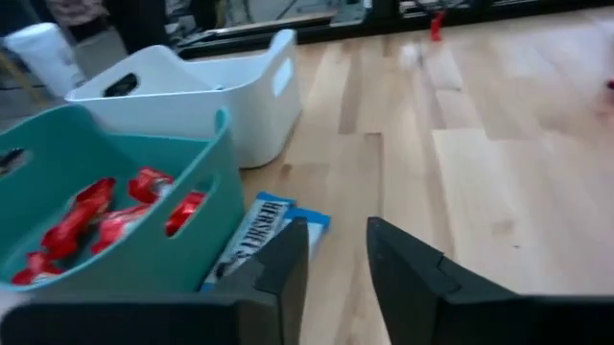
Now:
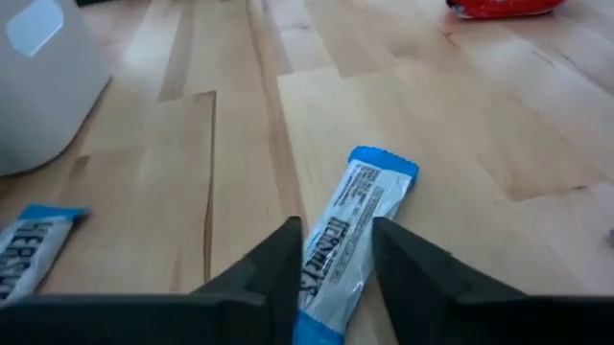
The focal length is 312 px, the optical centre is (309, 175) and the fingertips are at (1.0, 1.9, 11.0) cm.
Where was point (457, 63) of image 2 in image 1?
[607, 144]
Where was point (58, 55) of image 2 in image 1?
[285, 95]
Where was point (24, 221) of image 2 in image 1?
[264, 201]
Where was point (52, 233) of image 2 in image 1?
[281, 211]
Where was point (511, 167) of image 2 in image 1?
out of view
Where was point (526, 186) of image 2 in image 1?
out of view
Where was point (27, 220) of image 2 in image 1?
[265, 201]
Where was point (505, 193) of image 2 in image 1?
out of view
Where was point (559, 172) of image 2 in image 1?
out of view
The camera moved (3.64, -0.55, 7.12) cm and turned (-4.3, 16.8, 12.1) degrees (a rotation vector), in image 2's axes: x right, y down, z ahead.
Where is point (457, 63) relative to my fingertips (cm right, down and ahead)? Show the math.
Match in image 1: (607, 144)
Lens distortion: small
Corrected for the turn = (607, 144) rotated by (4.3, -16.8, -12.1) degrees = (458, 86)
Parallax in y = 86 - 63 = 23 px
Pixels from centre = 86 - 175 = -89 px
Depth = (focal length * move down - pixels from centre * move ahead) / parallax = (312 * (-0.55) - (-89) * 7.12) / 23 = (-171.6 - (-633.68)) / 23 = 462.08 / 23 = 20.1 cm
Right of the camera = (x - centre x) * depth / focal length = (457 - 309) * 20.1 / 312 = 9.5 cm
Down from the camera = (y - centre y) * depth / focal length = (63 - 175) * 20.1 / 312 = -7.2 cm
Offset = (right, down, depth) - fingertips = (9.5, -7.2, 20.1) - (1.0, 1.9, 11.0) = (8.5, -9.1, 9.1) cm
Is that point where the fingertips would close? no
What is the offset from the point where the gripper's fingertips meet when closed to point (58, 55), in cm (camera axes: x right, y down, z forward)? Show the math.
Match in image 1: (285, 95)
Lens distortion: small
Corrected for the turn = (285, 95) rotated by (4.3, -16.8, -12.1) degrees = (166, 80)
Parallax in x = 166 - 58 = 108 px
Pixels from centre = 166 - 309 = -143 px
Depth = (focal length * move right - pixels from centre * move ahead) / parallax = (312 * 3.64 - (-143) * 7.12) / 108 = (1135.68 - (-1018.16)) / 108 = 2153.84 / 108 = 19.9 cm
Right of the camera ~ -16.3 cm
Down from the camera ~ -7.8 cm
Offset = (right, down, depth) - fingertips = (-16.3, -7.8, 19.9) - (1.0, 1.9, 11.0) = (-17.3, -9.7, 8.9) cm
Is that point where the fingertips would close? no
